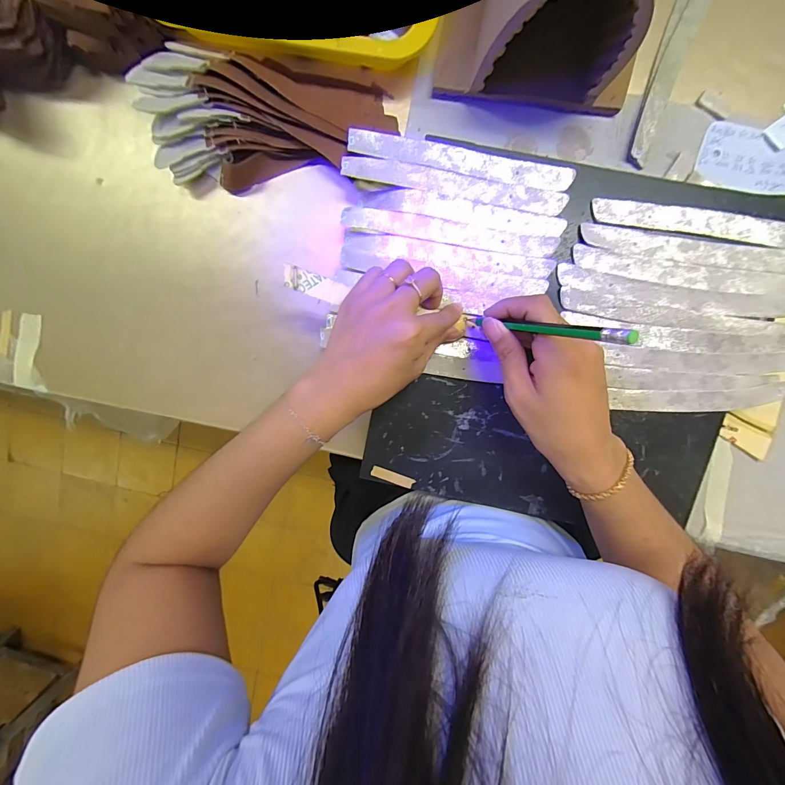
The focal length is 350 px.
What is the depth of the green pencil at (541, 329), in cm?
23.4
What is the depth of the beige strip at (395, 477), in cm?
33.6
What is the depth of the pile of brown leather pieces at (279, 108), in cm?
32.2
